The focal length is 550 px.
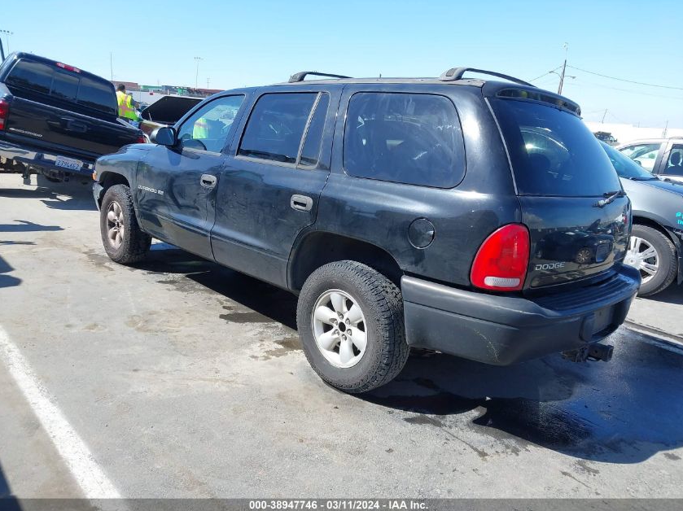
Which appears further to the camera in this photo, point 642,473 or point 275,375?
point 275,375

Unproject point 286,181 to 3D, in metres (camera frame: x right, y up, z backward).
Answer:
(-0.37, 0.49, -3.66)

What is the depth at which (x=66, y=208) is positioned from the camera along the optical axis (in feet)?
27.9

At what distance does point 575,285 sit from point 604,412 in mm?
920

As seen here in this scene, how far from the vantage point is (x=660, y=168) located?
8055 mm

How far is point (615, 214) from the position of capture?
132 inches

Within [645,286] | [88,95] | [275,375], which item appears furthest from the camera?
[88,95]

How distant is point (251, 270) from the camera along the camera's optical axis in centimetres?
403

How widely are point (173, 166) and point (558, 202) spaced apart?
3.17m

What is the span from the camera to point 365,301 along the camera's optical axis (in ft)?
10.2

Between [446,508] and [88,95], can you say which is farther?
[88,95]

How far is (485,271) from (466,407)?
105cm

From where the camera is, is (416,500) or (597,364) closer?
(416,500)

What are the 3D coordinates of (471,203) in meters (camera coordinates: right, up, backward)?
(0.66, 0.27, -2.77)

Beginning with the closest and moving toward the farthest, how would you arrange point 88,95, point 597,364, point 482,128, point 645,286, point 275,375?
1. point 482,128
2. point 275,375
3. point 597,364
4. point 645,286
5. point 88,95

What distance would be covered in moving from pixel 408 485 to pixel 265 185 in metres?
2.15

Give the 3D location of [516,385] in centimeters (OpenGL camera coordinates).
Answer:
(119, -88, -373)

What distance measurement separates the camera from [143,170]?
5.05 m

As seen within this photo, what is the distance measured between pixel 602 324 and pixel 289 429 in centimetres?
193

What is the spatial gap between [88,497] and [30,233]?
5.20 meters

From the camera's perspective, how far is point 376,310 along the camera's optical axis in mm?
3066

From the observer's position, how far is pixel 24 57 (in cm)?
840

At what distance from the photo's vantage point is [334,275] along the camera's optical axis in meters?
3.30
